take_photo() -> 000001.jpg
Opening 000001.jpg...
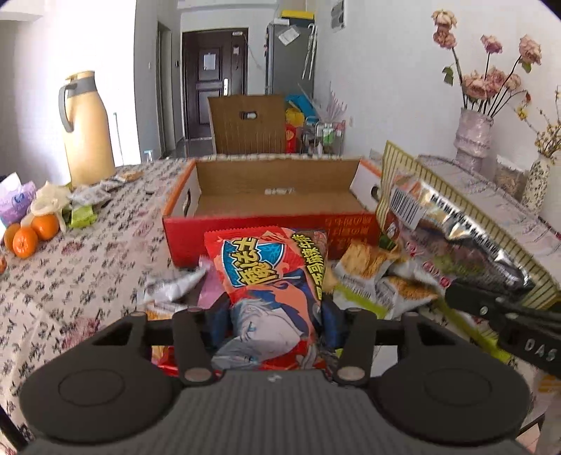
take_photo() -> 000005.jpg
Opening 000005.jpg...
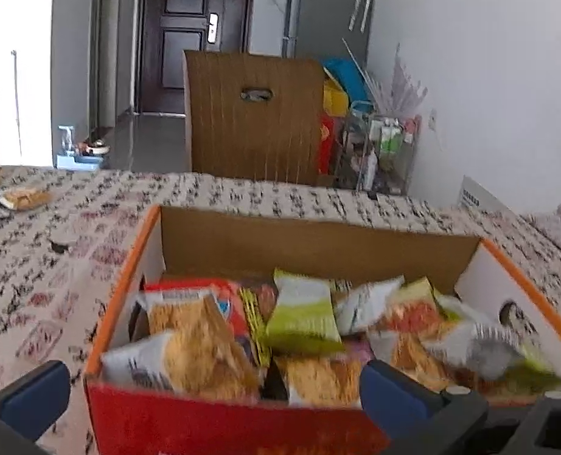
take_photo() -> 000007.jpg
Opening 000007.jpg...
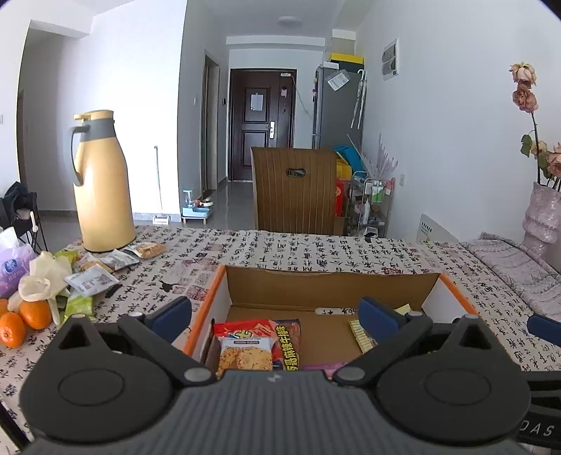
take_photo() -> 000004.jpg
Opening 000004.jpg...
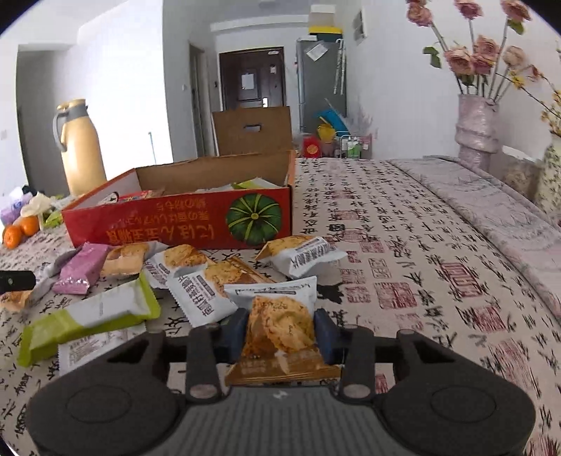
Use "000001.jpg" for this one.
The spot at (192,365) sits 6.3 cm from the camera.
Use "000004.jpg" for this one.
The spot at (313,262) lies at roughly 21.8 cm from the camera.
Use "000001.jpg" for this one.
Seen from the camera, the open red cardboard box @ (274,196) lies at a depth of 48.9 cm.
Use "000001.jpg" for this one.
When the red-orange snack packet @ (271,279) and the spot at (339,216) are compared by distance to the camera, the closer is the red-orange snack packet @ (271,279).
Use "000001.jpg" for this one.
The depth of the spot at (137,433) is 3.5 cm.
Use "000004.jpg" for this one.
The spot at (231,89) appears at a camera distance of 399.9 cm.
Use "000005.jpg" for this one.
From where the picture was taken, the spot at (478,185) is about 151.9 cm away.
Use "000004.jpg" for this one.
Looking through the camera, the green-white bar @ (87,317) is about 16.4 cm away.
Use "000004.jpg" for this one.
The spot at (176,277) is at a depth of 22.0 cm.
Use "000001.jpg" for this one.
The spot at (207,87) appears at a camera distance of 402.9 cm.
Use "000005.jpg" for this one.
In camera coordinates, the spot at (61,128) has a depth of 260.6 cm.
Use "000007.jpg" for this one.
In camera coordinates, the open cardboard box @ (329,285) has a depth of 35.0 cm.
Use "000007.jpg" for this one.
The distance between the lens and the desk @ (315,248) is 57.0 cm.
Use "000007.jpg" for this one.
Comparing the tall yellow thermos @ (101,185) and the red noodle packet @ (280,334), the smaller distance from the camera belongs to the red noodle packet.
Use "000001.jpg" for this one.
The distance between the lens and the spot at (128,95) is 210.3 cm.
